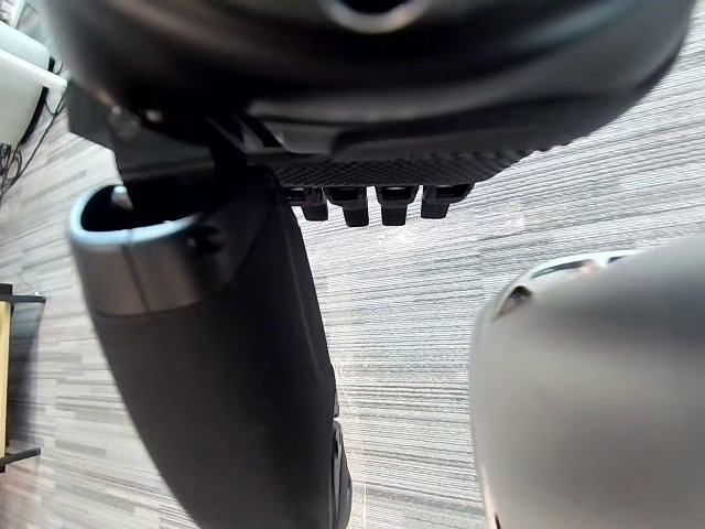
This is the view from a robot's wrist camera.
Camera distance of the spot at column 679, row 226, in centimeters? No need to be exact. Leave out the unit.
46
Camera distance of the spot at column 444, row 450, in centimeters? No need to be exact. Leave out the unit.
57
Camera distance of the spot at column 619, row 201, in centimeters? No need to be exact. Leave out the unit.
50
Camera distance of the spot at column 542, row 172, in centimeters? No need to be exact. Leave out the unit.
55
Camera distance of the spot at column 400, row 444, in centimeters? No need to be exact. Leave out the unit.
60
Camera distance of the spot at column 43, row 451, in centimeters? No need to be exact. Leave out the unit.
110
